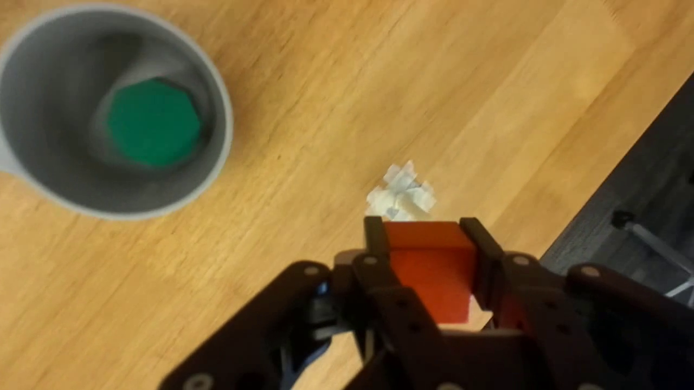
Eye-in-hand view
What distance is there between the cube at (434, 276) and the green block at (154, 123), in cm? Round it.
Answer:
around 14 cm
Quick one: depth of the green block at (154, 123), in cm? Round it.
Answer:
around 18 cm
What's the distance from my viewpoint to the cube at (434, 276), in cm? Round it.
Answer:
around 14 cm
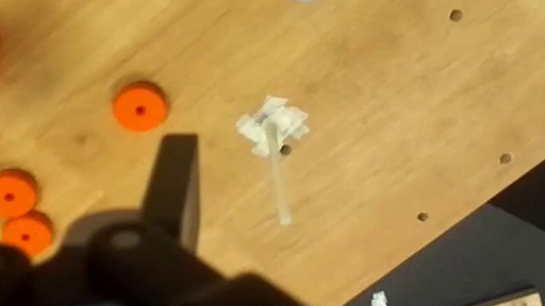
What distance is there between the spot at (436, 162) and the spot at (250, 116), in cm? Round it.
Answer:
around 15 cm
Quick one: depth of the spot at (311, 126), in cm? Round it.
Answer:
around 58 cm
What's the distance from my viewpoint to the spot at (297, 37), in cm? Round it.
Answer:
around 54 cm
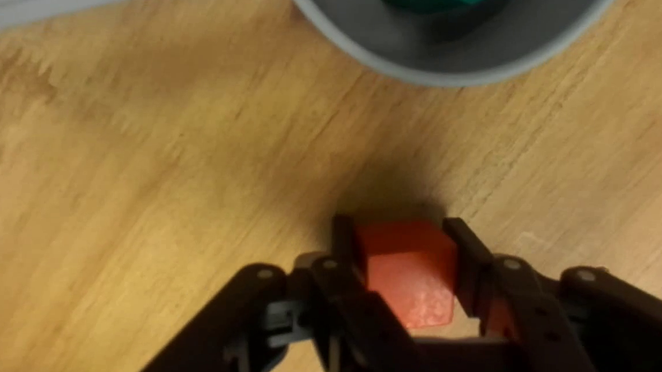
What distance is there between the spot at (182, 252) and the red cube at (411, 286), in cm? Round it.
Answer:
around 9 cm
Quick one: depth of the spot at (528, 267), in cm? Round it.
Answer:
around 13 cm
What's the distance from my viewpoint to the red cube at (411, 286), in cm? Round it.
Answer:
around 15 cm
